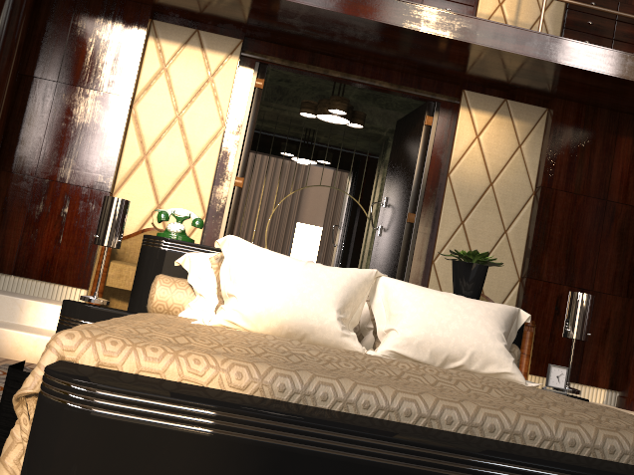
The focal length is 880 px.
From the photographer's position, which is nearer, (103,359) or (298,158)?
(103,359)

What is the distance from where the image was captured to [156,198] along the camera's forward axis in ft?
18.3

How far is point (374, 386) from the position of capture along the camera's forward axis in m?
1.53

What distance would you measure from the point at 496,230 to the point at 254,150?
2.57 m

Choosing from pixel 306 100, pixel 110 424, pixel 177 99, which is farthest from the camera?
pixel 306 100

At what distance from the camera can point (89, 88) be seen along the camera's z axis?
5.48 m

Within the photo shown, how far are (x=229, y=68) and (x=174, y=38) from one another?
1.30 feet

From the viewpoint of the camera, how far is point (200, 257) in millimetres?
3160

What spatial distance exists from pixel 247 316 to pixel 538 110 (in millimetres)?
3844

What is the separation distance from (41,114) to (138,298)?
8.23 feet

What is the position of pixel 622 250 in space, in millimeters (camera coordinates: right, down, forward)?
(2017, 85, 5824)

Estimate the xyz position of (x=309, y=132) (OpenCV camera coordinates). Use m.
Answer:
(-0.07, -0.91, 7.67)

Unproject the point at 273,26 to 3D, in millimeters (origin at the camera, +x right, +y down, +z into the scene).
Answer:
(-272, -1325, 5504)

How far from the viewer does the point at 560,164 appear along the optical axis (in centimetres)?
581

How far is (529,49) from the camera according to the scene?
516 centimetres

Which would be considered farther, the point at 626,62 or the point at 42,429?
the point at 626,62

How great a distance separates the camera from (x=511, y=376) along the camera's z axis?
2695 mm

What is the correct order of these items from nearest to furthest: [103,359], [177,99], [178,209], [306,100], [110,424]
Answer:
[110,424], [103,359], [178,209], [177,99], [306,100]

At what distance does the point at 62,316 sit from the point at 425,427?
1.95 metres

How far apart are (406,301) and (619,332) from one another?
11.4ft

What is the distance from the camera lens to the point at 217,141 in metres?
5.65

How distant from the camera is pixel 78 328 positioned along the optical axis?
1518mm

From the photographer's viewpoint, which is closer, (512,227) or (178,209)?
(178,209)
